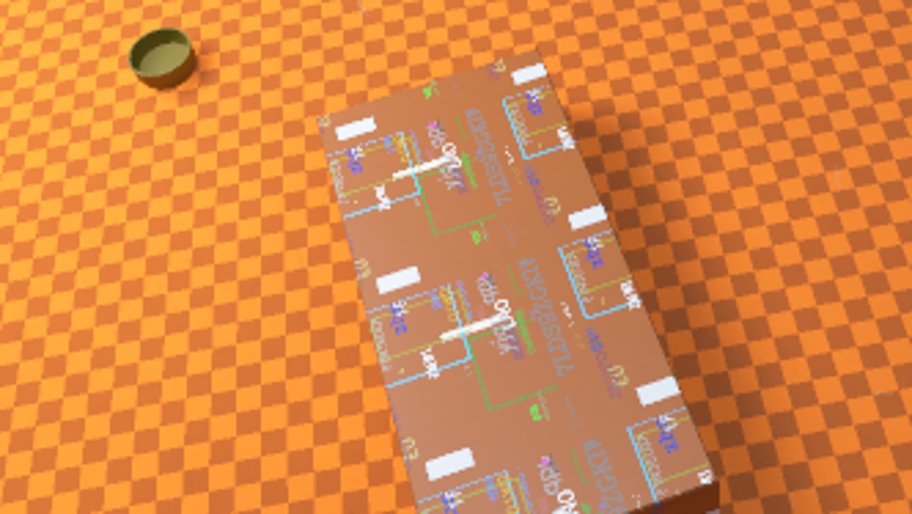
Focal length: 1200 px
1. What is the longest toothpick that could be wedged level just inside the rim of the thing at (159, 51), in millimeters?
30mm
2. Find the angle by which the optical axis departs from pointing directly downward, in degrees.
32°
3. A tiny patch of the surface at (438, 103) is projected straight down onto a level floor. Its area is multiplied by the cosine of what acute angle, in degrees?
0°
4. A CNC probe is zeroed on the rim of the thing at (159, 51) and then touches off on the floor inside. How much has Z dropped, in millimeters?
10mm
